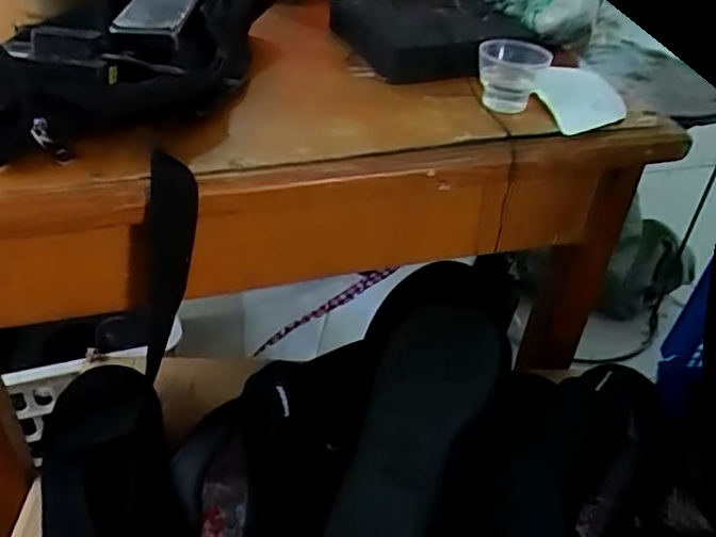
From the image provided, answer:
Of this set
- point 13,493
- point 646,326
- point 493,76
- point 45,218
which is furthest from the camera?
point 646,326

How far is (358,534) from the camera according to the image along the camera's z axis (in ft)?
1.294

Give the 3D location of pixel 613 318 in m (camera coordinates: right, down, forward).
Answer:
(0.475, 0.092, 1.215)

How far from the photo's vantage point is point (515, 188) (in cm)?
50.7

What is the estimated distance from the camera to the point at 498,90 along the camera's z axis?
0.533m

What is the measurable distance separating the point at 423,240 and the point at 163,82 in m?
0.228

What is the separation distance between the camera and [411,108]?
51.7cm

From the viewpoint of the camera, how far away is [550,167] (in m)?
0.509

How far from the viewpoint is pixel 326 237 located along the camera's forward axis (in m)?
0.484

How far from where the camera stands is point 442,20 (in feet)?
2.011

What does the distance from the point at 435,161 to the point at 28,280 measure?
0.962ft

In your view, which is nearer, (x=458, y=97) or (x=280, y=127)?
(x=280, y=127)

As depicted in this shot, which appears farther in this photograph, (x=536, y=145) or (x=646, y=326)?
(x=646, y=326)

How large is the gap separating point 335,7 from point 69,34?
274mm

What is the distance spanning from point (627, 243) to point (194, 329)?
2.646 ft

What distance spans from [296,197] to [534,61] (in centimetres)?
22.8

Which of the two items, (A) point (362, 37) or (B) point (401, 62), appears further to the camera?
(A) point (362, 37)

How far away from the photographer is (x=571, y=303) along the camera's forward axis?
0.650 metres

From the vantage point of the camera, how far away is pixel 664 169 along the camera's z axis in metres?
1.637

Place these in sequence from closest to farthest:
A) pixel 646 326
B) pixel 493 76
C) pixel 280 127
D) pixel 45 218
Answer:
pixel 45 218 → pixel 280 127 → pixel 493 76 → pixel 646 326

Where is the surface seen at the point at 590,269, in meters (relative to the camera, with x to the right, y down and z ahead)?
(0.222, 0.001, 0.622)

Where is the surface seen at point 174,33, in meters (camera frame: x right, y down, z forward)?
(-0.133, -0.170, 0.472)

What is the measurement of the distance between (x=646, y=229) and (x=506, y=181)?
83.6 centimetres
